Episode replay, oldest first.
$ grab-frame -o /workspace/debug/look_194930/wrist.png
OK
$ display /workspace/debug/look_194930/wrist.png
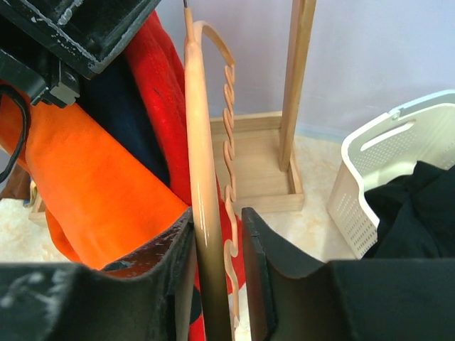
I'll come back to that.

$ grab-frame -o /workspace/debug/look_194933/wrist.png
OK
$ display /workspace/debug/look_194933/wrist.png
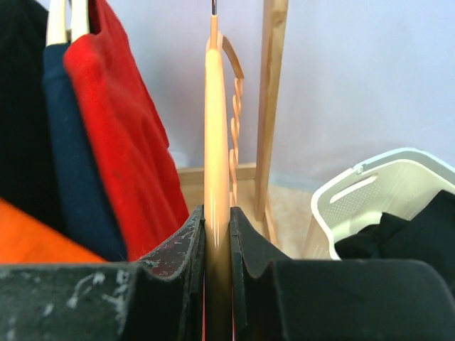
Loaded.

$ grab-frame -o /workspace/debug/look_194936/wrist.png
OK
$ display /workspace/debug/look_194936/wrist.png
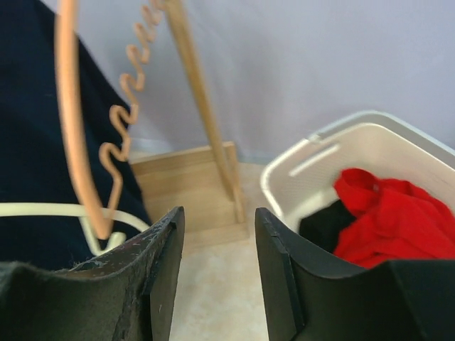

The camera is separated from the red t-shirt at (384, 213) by 40cm.
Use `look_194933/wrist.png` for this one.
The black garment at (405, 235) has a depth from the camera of 46cm.
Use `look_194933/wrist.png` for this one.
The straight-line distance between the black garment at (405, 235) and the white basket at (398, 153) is 15cm.
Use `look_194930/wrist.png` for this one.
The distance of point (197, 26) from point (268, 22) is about 40cm.
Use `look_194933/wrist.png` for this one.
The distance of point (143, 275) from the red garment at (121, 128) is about 17cm.
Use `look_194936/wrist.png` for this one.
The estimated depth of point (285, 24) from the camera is 44cm.
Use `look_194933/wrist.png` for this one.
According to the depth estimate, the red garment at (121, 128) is 19cm from the camera.
